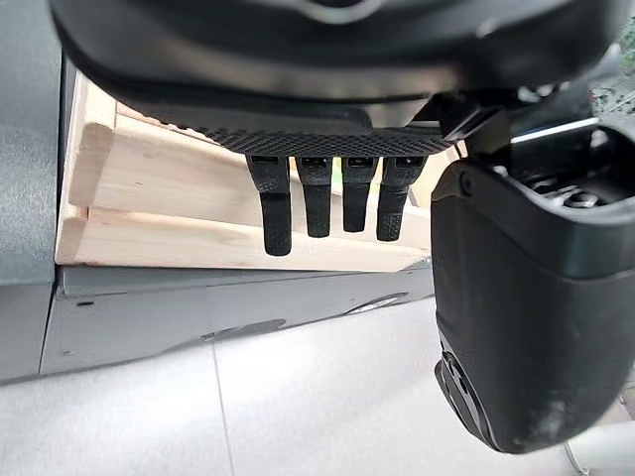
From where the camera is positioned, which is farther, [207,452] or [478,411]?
[207,452]

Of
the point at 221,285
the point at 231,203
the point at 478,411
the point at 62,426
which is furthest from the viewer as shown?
the point at 62,426

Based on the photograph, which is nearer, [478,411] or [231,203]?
[478,411]

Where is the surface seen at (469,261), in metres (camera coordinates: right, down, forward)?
(0.034, 0.003, 0.075)

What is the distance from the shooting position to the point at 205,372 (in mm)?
588

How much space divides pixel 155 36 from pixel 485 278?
0.078 meters

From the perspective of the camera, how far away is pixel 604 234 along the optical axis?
0.164 ft

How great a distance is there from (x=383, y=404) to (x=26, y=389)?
74.2 centimetres

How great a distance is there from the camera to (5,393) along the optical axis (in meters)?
0.411

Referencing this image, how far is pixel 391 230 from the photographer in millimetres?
162

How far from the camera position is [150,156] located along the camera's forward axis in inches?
5.75

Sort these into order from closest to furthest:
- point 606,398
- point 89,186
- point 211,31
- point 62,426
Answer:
1. point 211,31
2. point 606,398
3. point 89,186
4. point 62,426

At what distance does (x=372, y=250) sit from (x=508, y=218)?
0.956 ft

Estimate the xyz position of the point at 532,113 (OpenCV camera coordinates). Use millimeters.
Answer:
(37, -25, 56)

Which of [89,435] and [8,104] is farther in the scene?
[89,435]

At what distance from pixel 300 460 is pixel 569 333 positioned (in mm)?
717

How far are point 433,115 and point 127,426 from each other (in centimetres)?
62.9

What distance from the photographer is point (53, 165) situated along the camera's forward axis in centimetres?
21.4

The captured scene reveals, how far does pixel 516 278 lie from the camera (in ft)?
0.207

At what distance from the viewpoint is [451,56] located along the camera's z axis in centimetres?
4.7

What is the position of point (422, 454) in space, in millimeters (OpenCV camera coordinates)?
(249, 576, 834)

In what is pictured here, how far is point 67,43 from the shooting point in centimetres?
4.7

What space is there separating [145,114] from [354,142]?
0.048 m
